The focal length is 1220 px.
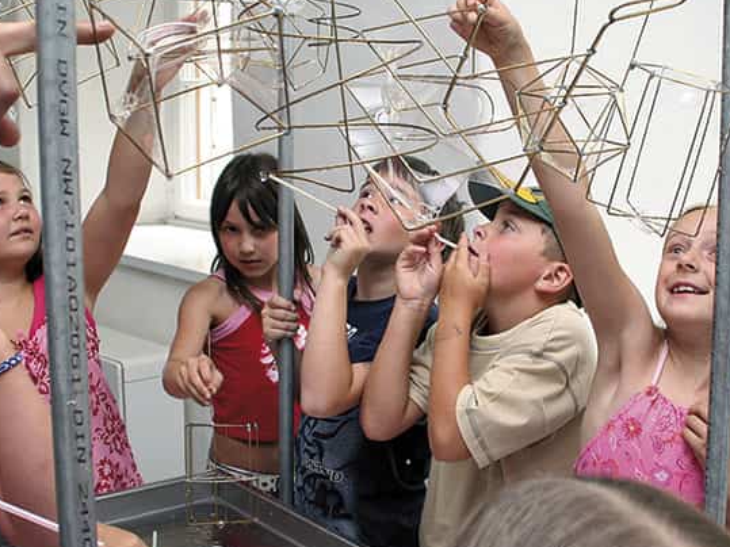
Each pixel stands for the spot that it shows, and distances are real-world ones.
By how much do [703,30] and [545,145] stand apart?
1.44m

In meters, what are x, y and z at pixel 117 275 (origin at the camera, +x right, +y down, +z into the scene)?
(-0.75, 0.01, 3.73)

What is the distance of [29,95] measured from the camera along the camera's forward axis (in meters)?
2.74

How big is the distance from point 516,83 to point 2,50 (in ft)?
1.53

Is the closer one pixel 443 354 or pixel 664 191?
pixel 443 354

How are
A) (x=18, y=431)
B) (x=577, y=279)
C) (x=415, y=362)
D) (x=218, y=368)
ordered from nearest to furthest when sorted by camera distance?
(x=18, y=431)
(x=577, y=279)
(x=415, y=362)
(x=218, y=368)

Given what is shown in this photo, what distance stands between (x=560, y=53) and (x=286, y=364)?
83 centimetres

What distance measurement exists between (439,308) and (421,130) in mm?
746

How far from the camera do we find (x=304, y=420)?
1.87 metres

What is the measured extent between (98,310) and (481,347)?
2.44 meters

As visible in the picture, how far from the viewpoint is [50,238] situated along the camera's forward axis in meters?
0.78

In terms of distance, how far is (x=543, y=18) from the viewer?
6.95ft

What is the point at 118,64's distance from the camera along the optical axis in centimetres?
106

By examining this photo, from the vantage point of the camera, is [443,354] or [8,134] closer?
[8,134]

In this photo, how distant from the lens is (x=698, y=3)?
2.30m

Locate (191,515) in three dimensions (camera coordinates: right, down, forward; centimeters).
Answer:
(-24, 33, 168)

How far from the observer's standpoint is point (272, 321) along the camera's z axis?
5.44 feet

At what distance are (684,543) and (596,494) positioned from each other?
0.17 feet

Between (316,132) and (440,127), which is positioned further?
(316,132)

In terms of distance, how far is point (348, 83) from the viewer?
104 centimetres

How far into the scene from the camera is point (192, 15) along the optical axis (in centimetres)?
102

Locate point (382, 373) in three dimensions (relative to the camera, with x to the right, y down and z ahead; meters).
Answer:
(0.02, 0.14, 1.71)

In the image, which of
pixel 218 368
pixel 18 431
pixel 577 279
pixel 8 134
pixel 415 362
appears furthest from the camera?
pixel 218 368
